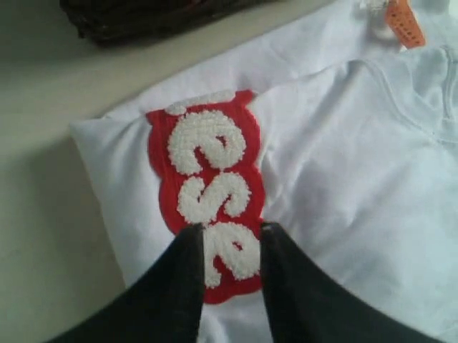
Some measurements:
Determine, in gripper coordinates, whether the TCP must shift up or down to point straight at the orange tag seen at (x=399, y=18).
Up.
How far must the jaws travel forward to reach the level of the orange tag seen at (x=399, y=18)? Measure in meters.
0.223 meters.
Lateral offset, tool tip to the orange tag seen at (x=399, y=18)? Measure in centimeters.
Right: 14.4 centimeters.
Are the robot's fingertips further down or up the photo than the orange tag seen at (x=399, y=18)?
Down.
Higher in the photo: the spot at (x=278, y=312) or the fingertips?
The fingertips.
